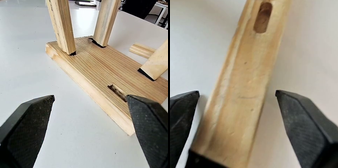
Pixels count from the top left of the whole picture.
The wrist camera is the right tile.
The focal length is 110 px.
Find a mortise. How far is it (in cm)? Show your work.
Pixel: (263, 17)
Opposite edges: (258, 33), (267, 2)
Apparent span = √((267 - 258)² + (33 - 2)²) = 32 px
True span ≈ 2.9 cm
Distance from the camera = focal length × true span / apparent span = 110 × 2.9 / 32 = 10.0 cm
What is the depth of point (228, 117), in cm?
7.9
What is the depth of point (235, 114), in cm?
7.9
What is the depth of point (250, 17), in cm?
9.4
